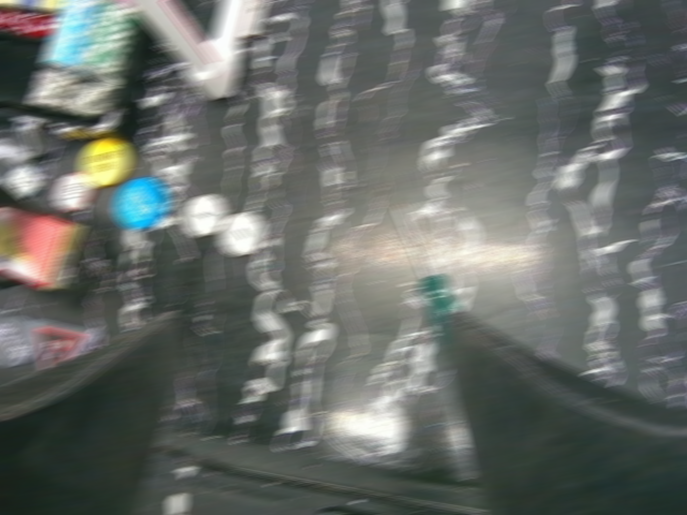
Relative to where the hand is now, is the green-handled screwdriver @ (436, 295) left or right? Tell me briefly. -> Pretty sure it's right.
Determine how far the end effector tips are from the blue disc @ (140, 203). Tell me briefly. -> Approximately 348 mm.
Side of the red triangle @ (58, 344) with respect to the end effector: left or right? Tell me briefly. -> Should be left.
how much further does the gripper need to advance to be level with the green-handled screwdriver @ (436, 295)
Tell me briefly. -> Looks like 129 mm.
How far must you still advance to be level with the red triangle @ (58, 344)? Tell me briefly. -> Something like 151 mm.
